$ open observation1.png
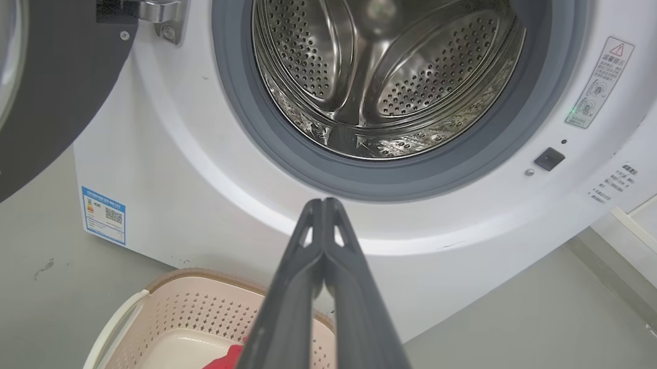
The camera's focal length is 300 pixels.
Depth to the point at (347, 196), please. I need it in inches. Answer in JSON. {"result_in": 15.4}
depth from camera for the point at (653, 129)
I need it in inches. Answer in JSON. {"result_in": 10.5}
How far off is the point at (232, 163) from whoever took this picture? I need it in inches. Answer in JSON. {"result_in": 15.4}
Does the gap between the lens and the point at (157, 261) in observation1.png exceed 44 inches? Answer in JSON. {"result": false}
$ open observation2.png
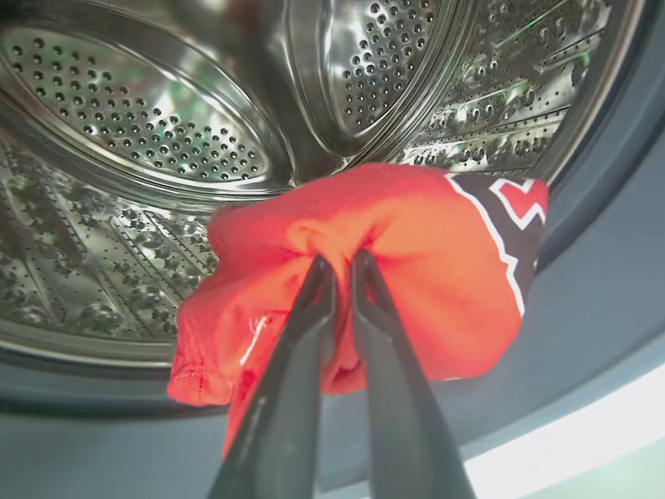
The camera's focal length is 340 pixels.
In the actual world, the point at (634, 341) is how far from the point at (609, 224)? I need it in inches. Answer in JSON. {"result_in": 2.0}
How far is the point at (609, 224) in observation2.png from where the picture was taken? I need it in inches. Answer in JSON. {"result_in": 5.6}
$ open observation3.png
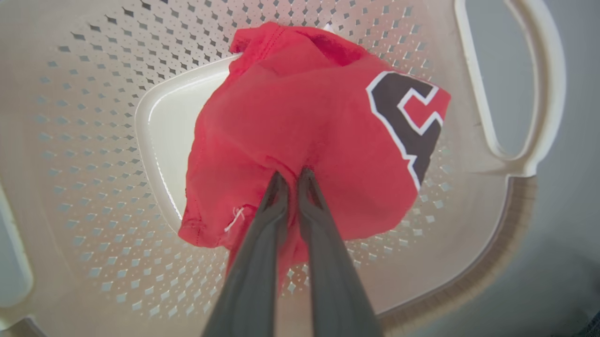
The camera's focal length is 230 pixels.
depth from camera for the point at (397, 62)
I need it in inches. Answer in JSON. {"result_in": 7.7}
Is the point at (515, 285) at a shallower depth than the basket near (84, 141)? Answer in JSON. {"result": false}
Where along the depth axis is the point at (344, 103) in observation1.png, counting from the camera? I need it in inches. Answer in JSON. {"result_in": 29.8}
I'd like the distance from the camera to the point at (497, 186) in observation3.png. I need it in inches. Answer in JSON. {"result_in": 5.4}
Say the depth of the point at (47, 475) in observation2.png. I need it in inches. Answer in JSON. {"result_in": 5.2}
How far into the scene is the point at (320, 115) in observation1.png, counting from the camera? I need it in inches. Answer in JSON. {"result_in": 29.3}
